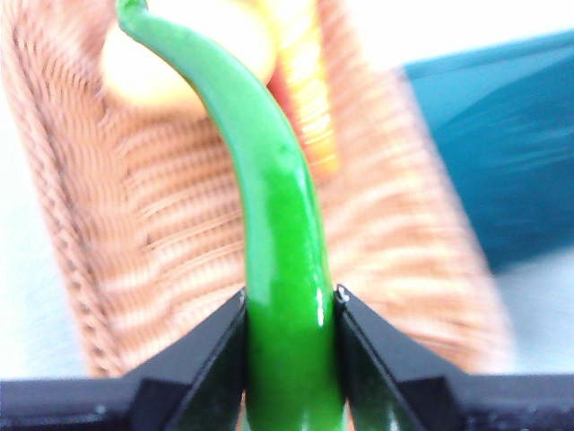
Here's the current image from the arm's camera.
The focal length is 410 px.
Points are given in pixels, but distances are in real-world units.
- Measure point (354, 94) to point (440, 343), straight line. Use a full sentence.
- The straight-line distance between point (354, 94) and point (440, 343) is 15.0 cm.
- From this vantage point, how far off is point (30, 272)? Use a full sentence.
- The range from the camera to point (30, 272) is 25.5 cm.
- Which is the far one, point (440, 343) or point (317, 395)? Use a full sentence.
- From the camera's viewpoint, the farther of point (440, 343) and point (317, 395) is point (440, 343).
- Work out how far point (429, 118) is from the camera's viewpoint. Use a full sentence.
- Point (429, 118) is at a depth of 29.8 cm.
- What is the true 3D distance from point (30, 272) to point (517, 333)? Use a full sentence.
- The 3D distance between point (30, 272) and point (517, 333) comes to 31.7 cm.
